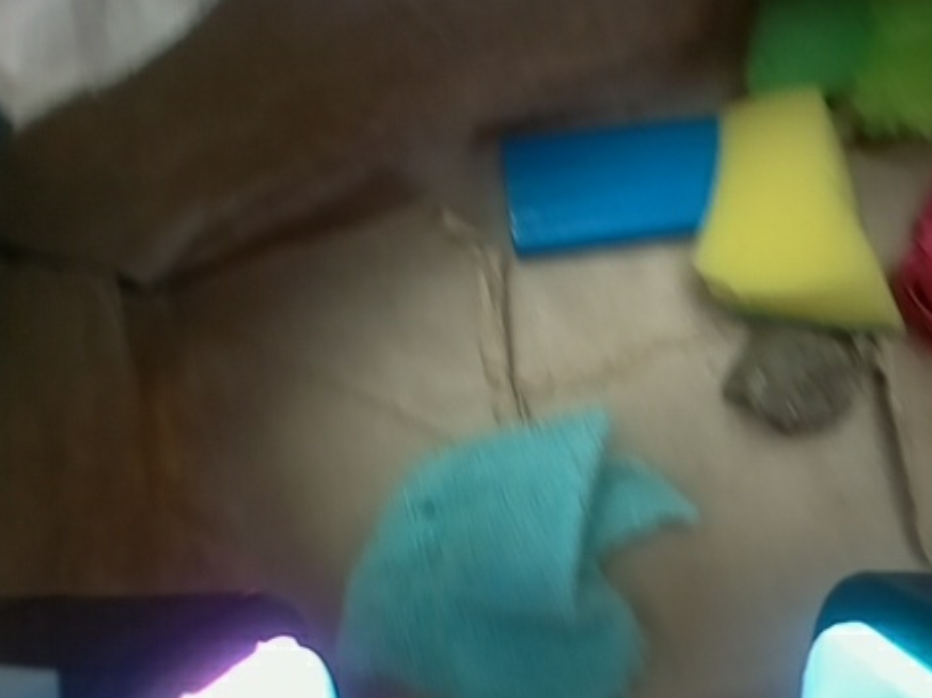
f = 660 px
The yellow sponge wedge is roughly 4 centimeters across.
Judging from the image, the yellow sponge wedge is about 6 centimeters long.
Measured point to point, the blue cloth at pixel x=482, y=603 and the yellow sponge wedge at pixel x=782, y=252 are 11 centimeters apart.
